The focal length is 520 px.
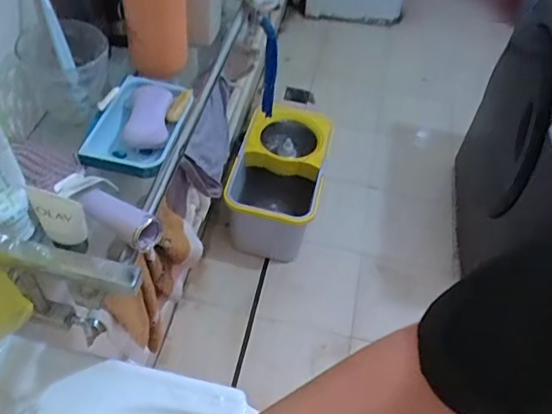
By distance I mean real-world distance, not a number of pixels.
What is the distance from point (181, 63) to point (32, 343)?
37.1cm

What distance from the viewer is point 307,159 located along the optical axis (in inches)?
61.38

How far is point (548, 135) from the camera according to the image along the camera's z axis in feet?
3.937

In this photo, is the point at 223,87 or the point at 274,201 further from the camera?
the point at 274,201

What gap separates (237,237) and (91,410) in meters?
1.000

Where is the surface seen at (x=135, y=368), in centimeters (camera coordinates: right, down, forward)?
(-15.7, 18.1, 57.8)

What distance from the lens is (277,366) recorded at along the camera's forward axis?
59.56 inches

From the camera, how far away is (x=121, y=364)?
1.911ft

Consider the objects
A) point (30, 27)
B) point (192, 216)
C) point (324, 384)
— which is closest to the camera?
point (324, 384)

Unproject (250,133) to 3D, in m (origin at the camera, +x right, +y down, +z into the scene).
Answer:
(-0.073, -0.212, 1.492)

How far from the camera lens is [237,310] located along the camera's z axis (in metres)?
1.546

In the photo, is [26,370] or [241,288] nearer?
[26,370]

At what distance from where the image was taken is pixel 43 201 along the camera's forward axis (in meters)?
0.394

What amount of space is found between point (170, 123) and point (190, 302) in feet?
3.382

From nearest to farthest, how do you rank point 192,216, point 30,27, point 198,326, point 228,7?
point 30,27 → point 228,7 → point 192,216 → point 198,326

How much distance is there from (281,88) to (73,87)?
5.718ft

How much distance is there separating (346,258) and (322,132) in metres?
0.423

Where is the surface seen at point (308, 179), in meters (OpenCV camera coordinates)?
(0.101, -0.084, 1.594)

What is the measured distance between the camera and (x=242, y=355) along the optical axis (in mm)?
1514

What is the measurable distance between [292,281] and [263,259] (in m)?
0.145

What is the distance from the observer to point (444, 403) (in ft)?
1.129

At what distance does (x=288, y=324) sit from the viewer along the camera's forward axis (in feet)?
5.043
